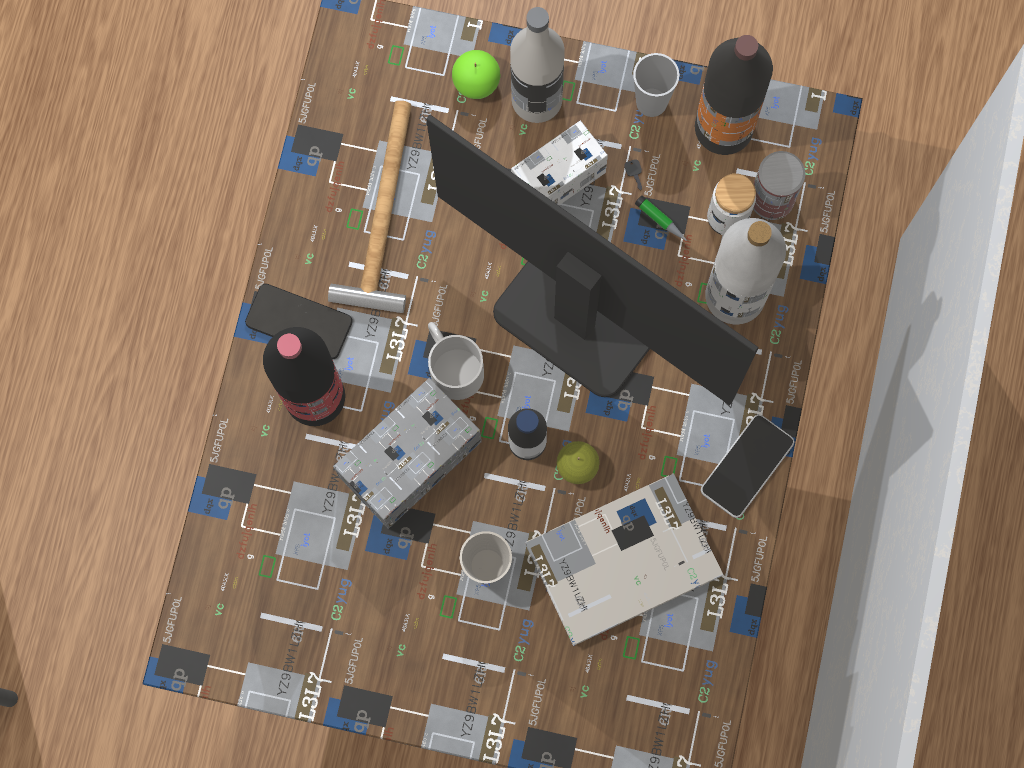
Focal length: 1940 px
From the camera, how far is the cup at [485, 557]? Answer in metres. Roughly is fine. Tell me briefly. Looks like 2.7 m.
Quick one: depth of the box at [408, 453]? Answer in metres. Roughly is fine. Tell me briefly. 2.7 m, roughly.
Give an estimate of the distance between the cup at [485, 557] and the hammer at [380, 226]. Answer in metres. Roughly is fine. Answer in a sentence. It's about 0.5 m.
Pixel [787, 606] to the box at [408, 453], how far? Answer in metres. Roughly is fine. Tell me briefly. Roughly 1.0 m.
